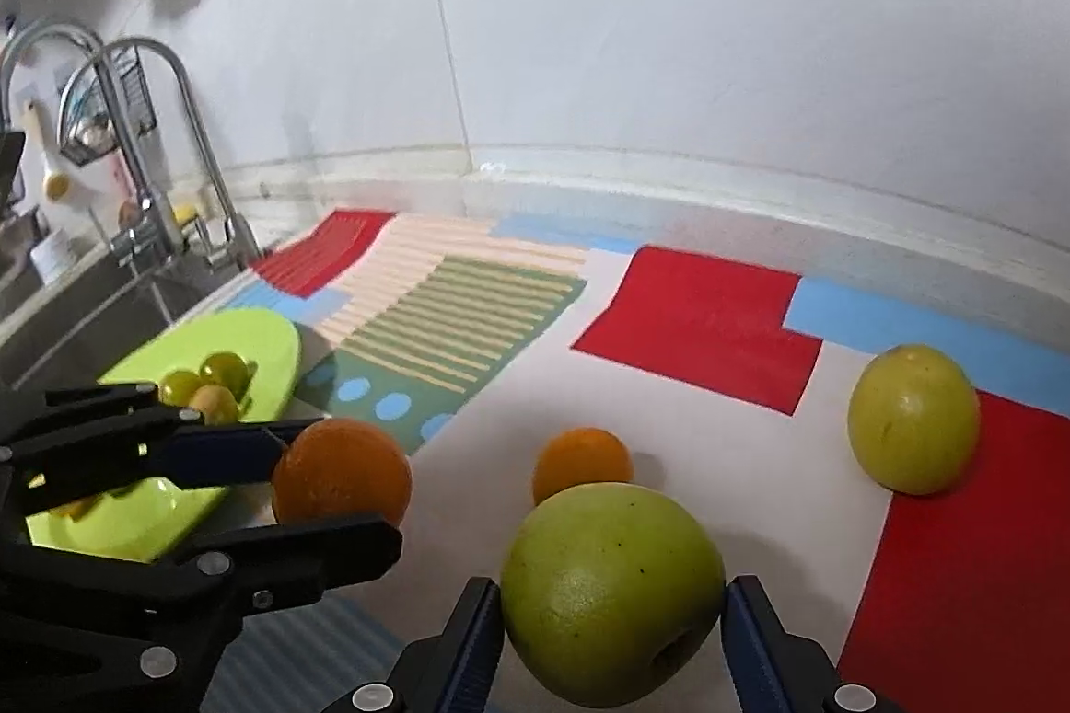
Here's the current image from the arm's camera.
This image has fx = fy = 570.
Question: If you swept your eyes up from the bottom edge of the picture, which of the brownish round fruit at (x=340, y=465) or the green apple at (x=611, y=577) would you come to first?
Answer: the green apple

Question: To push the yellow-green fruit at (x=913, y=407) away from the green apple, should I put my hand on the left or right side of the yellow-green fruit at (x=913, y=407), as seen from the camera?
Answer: left

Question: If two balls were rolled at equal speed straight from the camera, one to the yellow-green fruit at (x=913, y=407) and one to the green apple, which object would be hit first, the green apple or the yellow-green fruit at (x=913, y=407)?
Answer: the green apple

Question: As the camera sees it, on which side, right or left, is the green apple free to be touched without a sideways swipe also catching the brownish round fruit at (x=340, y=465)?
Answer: right

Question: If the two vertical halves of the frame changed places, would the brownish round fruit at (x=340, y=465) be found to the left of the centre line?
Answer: no

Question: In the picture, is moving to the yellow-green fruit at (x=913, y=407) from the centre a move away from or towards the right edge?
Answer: towards

